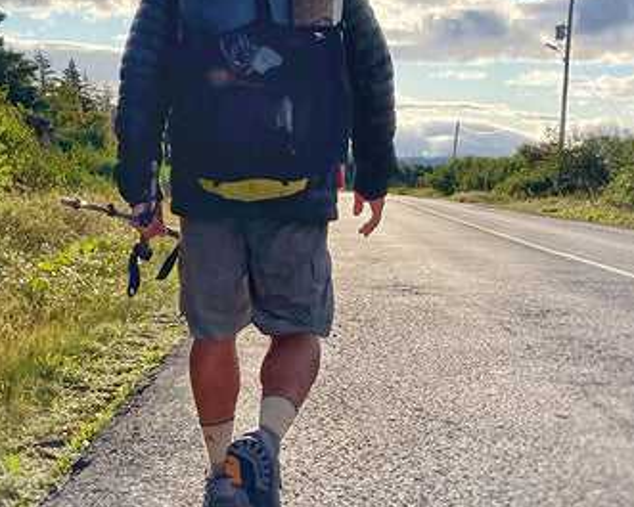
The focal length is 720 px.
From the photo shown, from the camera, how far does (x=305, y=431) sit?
3346 mm

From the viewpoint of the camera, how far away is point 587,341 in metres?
3.80

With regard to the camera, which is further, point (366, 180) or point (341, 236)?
point (341, 236)

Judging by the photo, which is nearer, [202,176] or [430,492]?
[202,176]

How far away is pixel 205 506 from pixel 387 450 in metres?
0.94

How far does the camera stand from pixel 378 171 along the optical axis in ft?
8.47

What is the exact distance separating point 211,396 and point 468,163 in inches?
2751

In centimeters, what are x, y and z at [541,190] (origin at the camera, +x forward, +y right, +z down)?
(337, 101, -29)

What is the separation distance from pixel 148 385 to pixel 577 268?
3682 millimetres

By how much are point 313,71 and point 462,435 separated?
182cm

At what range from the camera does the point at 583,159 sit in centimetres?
205

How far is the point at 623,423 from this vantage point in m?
1.96

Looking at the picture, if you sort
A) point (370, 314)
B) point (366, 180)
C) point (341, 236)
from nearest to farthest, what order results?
point (366, 180) < point (370, 314) < point (341, 236)

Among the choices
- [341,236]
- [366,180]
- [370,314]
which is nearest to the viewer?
[366,180]

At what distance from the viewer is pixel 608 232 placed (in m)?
2.05

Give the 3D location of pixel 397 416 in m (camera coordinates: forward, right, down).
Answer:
(3.56, 0.38, 0.78)

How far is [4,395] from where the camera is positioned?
11.7ft

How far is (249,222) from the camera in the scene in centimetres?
232

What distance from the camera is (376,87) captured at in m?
2.48

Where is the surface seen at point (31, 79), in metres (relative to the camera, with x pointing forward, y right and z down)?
(31.92, -13.06, -7.97)

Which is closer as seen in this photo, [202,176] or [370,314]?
[202,176]

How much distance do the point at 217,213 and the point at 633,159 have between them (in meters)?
1.19

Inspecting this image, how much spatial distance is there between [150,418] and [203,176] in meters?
1.71
